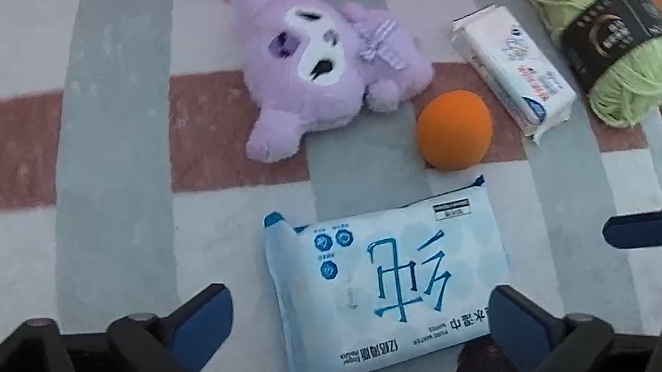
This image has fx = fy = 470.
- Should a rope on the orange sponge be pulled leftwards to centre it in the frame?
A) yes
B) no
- A
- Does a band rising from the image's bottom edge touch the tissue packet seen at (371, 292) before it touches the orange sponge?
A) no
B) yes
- B
